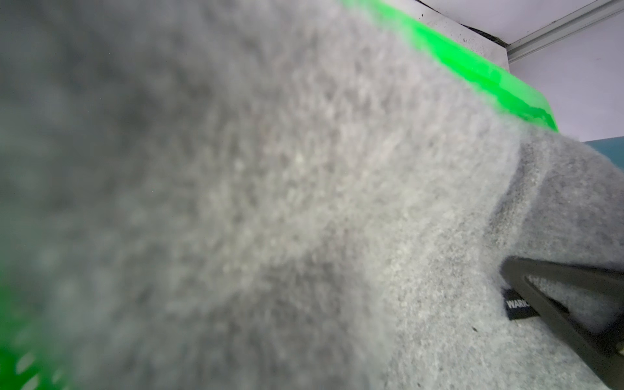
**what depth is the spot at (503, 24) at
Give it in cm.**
37.0 centimeters.

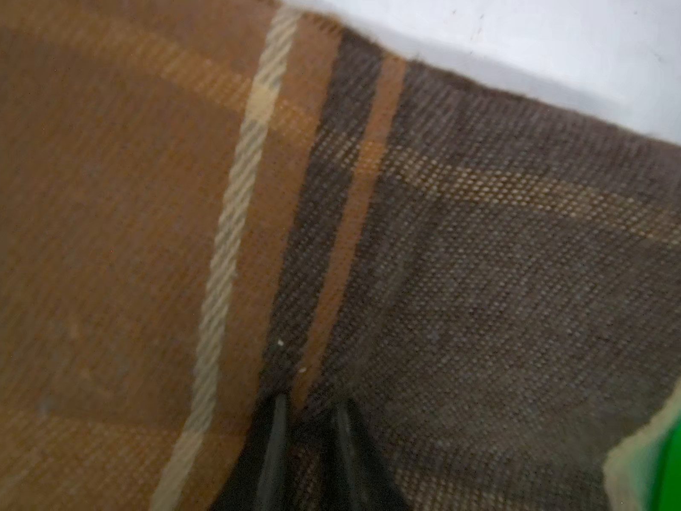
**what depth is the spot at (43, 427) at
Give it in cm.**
6.8 centimeters.

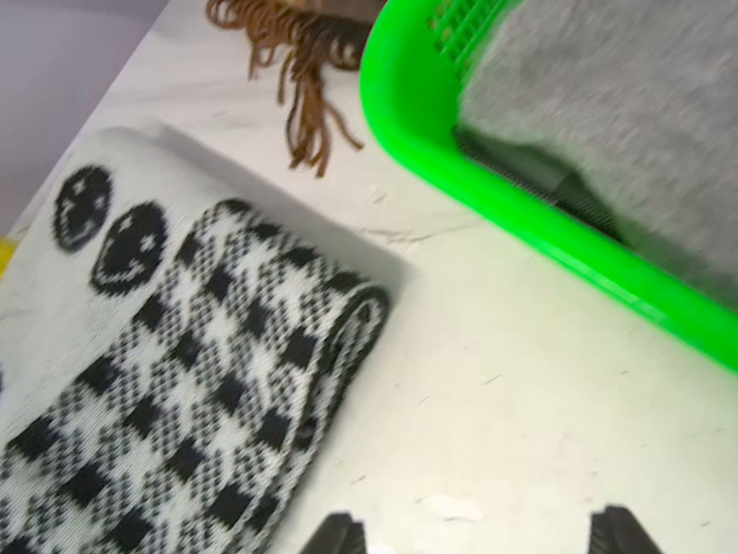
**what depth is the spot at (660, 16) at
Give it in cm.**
22.2 centimeters.

